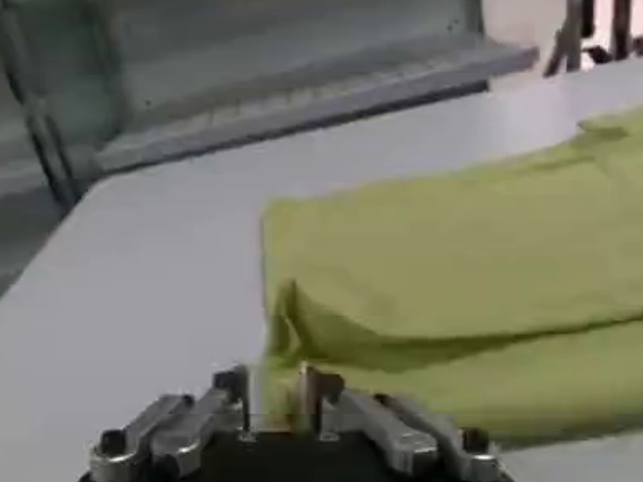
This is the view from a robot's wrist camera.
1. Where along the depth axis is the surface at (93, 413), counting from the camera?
28.1 centimetres
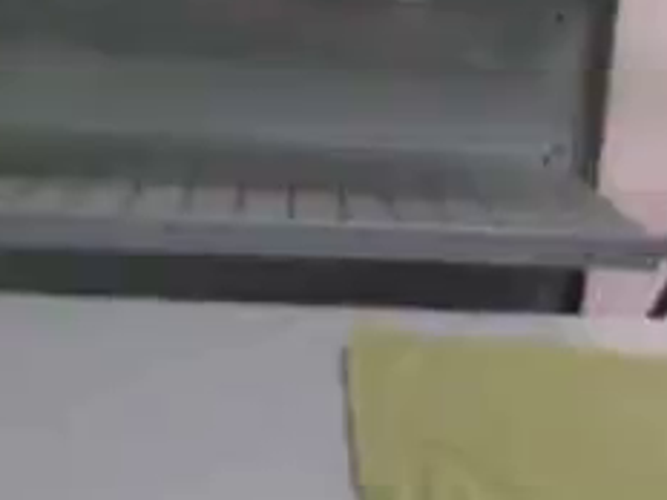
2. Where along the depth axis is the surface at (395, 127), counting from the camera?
136.4 centimetres
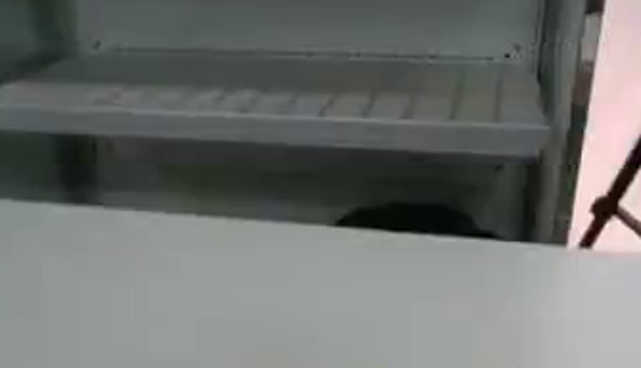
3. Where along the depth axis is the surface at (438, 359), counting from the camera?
27.6 centimetres
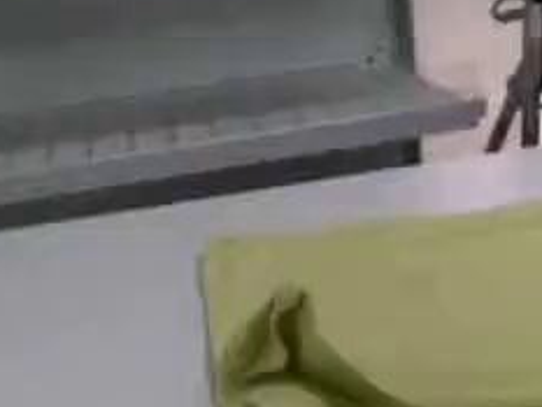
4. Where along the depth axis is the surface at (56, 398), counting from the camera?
33.2 centimetres
